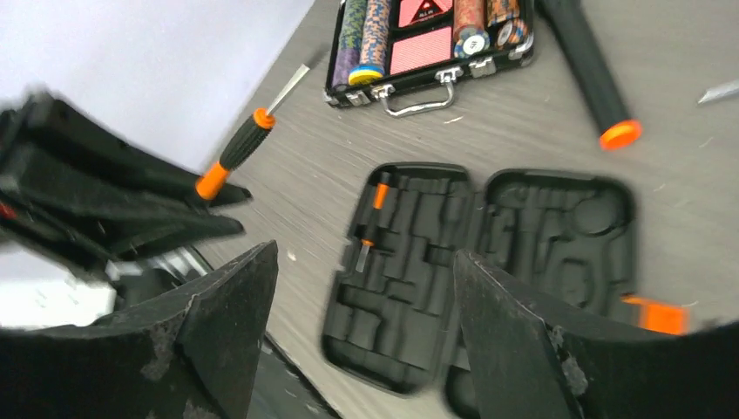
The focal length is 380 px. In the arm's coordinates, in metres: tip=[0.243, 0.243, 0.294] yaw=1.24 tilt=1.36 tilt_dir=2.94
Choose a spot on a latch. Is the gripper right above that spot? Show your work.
Latch: pixel (484, 69)
Spot straight below the gripper: (514, 333)
Gap right in the image ~ 0.018 m, ignoring height (the point only appears left of the landing spot because of the viewpoint)
Gap up in the image ~ 0.308 m
Image right, in the arm's axes = (cos(yaw), sin(yaw)) = (cos(1.24), sin(1.24)) = (0.325, 0.946)
Image up, in the arm's axes = (-sin(yaw), cos(yaw)) = (-0.946, 0.325)
Move = gap right * image right + gap up * image up = 0.018 * (0.325, 0.946) + 0.308 * (-0.946, 0.325) = (-0.286, 0.117) m
Target = tip + move = (0.243, 0.243) + (-0.286, 0.117) = (-0.043, 0.360) m
Distance to move = sqrt((-0.286)**2 + 0.117**2) = 0.309 m
Lined up (within 0.02 m)? 0.309 >= 0.02, so no
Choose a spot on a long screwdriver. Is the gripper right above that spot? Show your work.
Long screwdriver: pixel (383, 185)
Spot straight below the gripper: (514, 333)
Gap right in the image ~ -0.124 m
Gap up in the image ~ 0.183 m
Image right, in the arm's axes = (cos(yaw), sin(yaw)) = (cos(1.24), sin(1.24)) = (0.325, 0.946)
Image up, in the arm's axes = (-sin(yaw), cos(yaw)) = (-0.946, 0.325)
Move = gap right * image right + gap up * image up = -0.124 * (0.325, 0.946) + 0.183 * (-0.946, 0.325) = (-0.213, -0.058) m
Target = tip + move = (0.243, 0.243) + (-0.213, -0.058) = (0.030, 0.185) m
Distance to move = sqrt((-0.213)**2 + (-0.058)**2) = 0.221 m
Lined up (within 0.02 m)? 0.221 >= 0.02, so no
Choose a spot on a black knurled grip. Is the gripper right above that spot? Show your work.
Black knurled grip: pixel (250, 135)
Spot straight below the gripper: (514, 333)
Gap right in the image ~ -0.057 m
Gap up in the image ~ 0.066 m
Image right, in the arm's axes = (cos(yaw), sin(yaw)) = (cos(1.24), sin(1.24)) = (0.325, 0.946)
Image up, in the arm's axes = (-sin(yaw), cos(yaw)) = (-0.946, 0.325)
Move = gap right * image right + gap up * image up = -0.057 * (0.325, 0.946) + 0.066 * (-0.946, 0.325) = (-0.081, -0.032) m
Target = tip + move = (0.243, 0.243) + (-0.081, -0.032) = (0.162, 0.211) m
Distance to move = sqrt((-0.081)**2 + (-0.032)**2) = 0.087 m
Lined up (within 0.02 m)? 0.087 >= 0.02, so no
